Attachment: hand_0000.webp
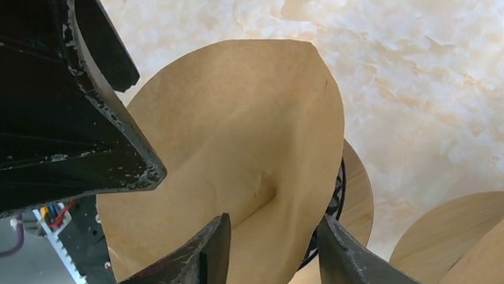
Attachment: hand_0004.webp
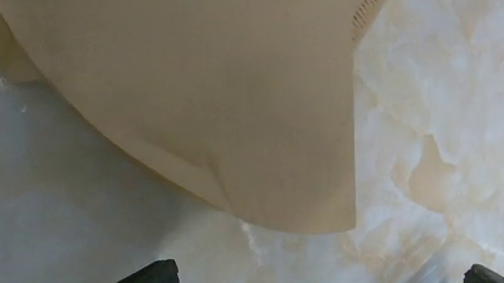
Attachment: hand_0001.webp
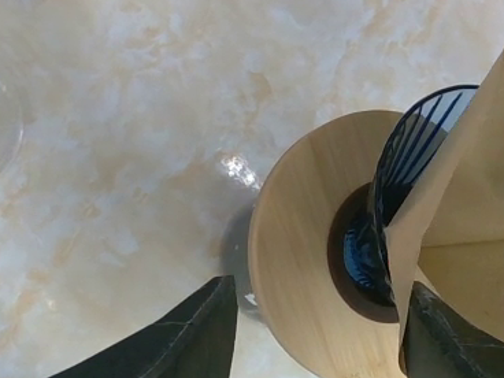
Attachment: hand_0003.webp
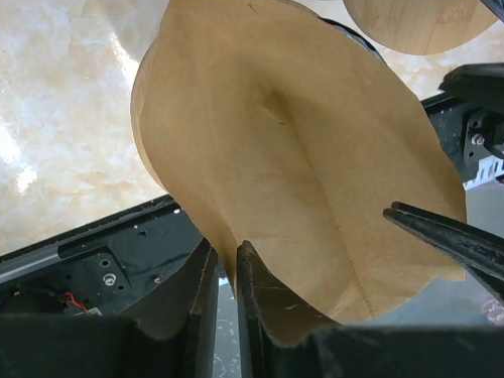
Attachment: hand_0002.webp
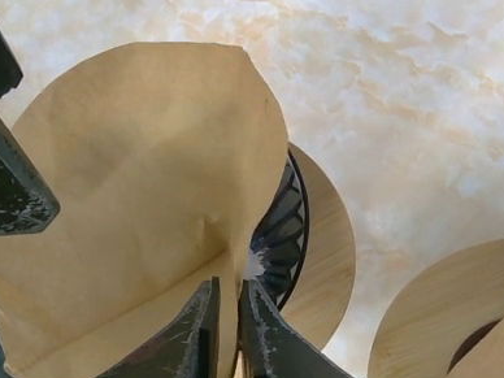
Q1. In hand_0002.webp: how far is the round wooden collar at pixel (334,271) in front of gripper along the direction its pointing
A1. 4 cm

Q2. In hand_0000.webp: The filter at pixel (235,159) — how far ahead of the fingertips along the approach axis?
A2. 5 cm

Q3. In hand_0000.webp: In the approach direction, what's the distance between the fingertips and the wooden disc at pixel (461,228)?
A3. 3 cm

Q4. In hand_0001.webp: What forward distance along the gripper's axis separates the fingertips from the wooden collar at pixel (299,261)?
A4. 4 cm

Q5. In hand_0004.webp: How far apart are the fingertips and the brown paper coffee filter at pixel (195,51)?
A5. 8 cm

